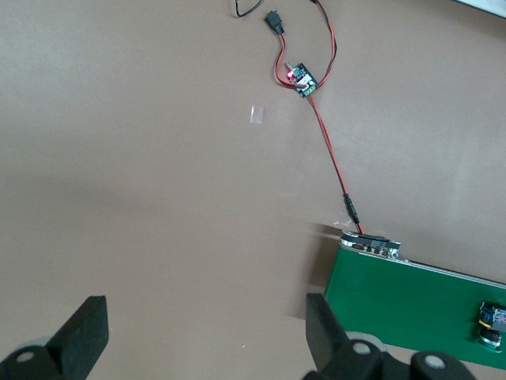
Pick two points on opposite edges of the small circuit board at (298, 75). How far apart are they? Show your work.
Physical size ≈ 6.3 cm
Opposite edges: (288, 63), (311, 92)
Size in pixels = √((311 − 288)² + (92 − 63)²) = 37 px
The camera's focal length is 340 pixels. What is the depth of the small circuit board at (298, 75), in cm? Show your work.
Depth = focal length × physical size ÷ size in pixels = 340 × 6.3 ÷ 37 = 57.9 cm
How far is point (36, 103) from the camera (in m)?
0.557
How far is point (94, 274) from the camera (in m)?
0.606
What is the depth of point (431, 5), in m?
0.581
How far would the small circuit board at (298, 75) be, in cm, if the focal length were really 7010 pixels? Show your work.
Depth = focal length × physical size ÷ size in pixels = 7010 × 6.3 ÷ 37 = 1193.6 cm
